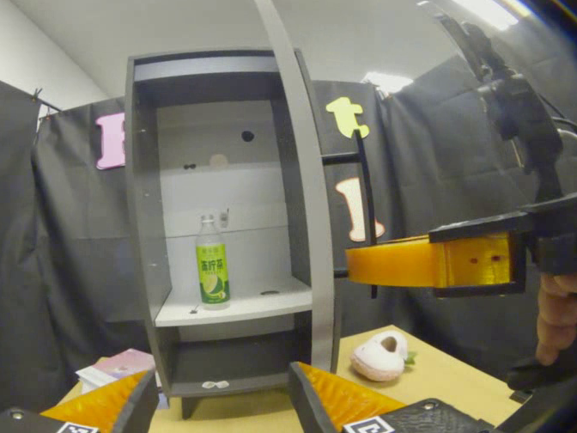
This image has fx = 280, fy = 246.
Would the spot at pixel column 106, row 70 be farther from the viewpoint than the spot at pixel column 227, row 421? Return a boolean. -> true
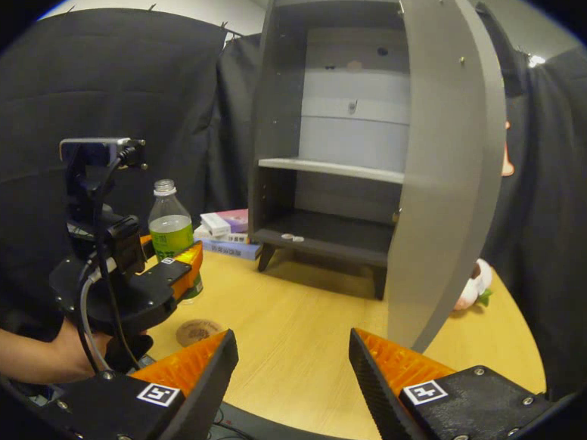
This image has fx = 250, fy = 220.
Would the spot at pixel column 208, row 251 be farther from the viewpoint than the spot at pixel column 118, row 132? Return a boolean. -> false
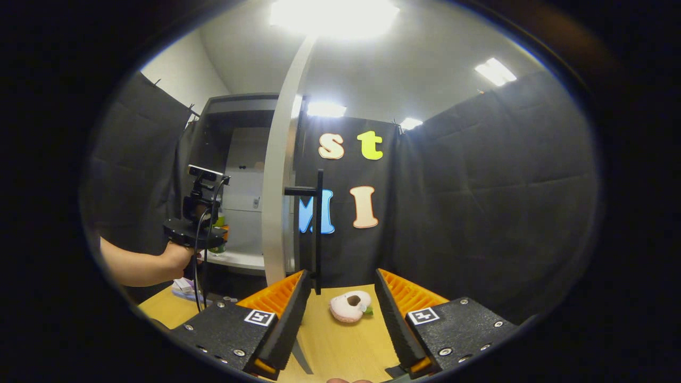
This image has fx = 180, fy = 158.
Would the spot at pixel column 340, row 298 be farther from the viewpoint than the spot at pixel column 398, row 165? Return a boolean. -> false
